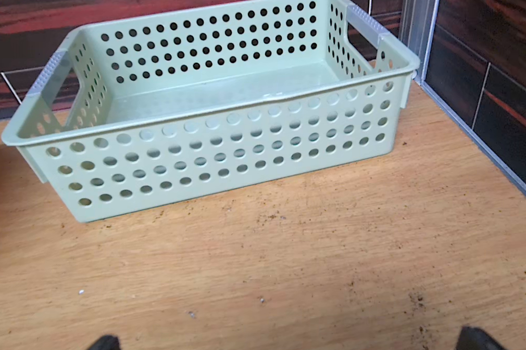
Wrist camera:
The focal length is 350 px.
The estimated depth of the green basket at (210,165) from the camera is 0.278 m.
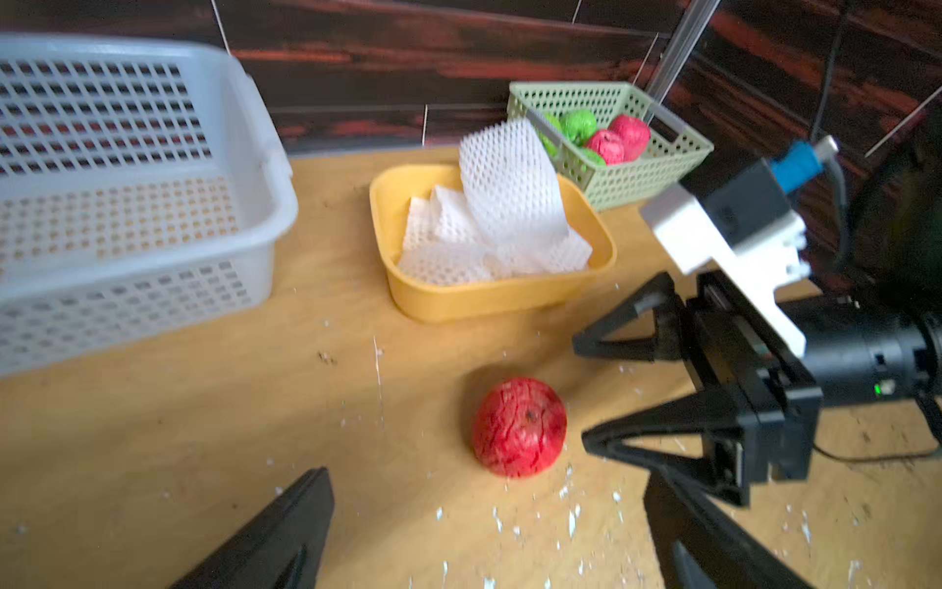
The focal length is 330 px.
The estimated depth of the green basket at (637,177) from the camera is 0.479 m.
